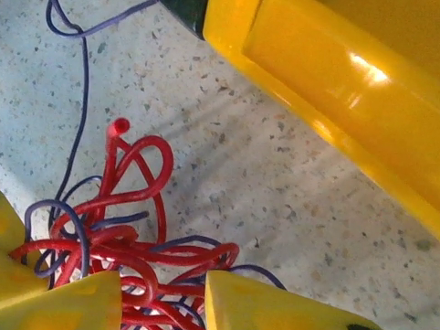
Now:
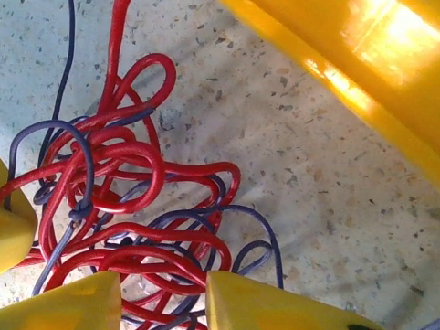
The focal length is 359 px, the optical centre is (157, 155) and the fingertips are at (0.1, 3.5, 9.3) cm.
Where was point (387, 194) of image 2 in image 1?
[378, 227]
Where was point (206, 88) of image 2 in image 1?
[210, 131]
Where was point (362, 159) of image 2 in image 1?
[354, 196]
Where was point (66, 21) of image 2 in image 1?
[78, 69]
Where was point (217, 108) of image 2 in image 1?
[221, 149]
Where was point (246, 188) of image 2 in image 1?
[249, 223]
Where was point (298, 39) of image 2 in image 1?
[294, 94]
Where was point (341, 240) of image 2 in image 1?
[339, 271]
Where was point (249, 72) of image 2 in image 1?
[249, 117]
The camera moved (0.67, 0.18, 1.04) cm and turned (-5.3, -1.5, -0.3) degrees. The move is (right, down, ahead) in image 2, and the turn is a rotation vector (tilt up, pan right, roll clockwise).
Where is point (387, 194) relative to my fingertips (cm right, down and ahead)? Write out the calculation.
Match in image 1: (378, 227)
Lens distortion: small
Without the rotation = (378, 227) rotated by (5.3, 1.5, 0.3) degrees = (388, 195)
Disparity in x = 388 - 387 = 1 px, too small to triangulate
Depth: about 9.8 cm
Right of the camera = (x - centre x) * depth / focal length = (387 - 157) * 9.8 / 359 = 6.3 cm
Down from the camera = (y - centre y) * depth / focal length = (194 - 155) * 9.8 / 359 = 1.1 cm
From the fingertips = (right, down, depth) - fingertips = (6.3, 1.1, 9.8) - (0.1, 3.5, 9.3) = (6.2, -2.4, 0.5) cm
Between the fingers? no
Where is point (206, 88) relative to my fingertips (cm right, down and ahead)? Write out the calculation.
Match in image 1: (210, 131)
Lens distortion: small
Without the rotation = (210, 131) rotated by (5.3, 1.5, 0.3) degrees = (220, 97)
Disparity in x = 220 - 206 = 14 px
Pixels from centre = 220 - 157 = 63 px
Depth = (focal length * move right - pixels from centre * move ahead) / disparity = (359 * 0.67 - 63 * 1.04) / 14 = (240.53 - 65.52) / 14 = 175.01 / 14 = 12.5 cm
Right of the camera = (x - centre x) * depth / focal length = (206 - 157) * 12.5 / 359 = 1.7 cm
Down from the camera = (y - centre y) * depth / focal length = (88 - 155) * 12.5 / 359 = -2.3 cm
From the fingertips = (right, down, depth) - fingertips = (1.7, -2.3, 12.5) - (0.1, 3.5, 9.3) = (1.6, -5.8, 3.2) cm
Between the fingers? no
